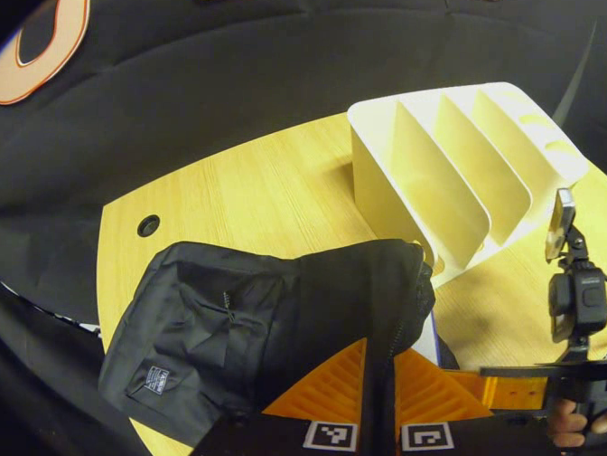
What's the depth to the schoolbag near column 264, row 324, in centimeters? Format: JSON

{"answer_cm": 29.2}

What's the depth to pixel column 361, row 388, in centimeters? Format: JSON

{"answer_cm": 9.4}

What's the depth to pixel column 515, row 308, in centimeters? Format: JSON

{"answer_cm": 33.2}

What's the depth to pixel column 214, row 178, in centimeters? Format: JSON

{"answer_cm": 58.1}

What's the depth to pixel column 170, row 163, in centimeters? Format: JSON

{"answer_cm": 58.4}

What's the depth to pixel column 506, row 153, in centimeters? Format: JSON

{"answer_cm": 37.5}

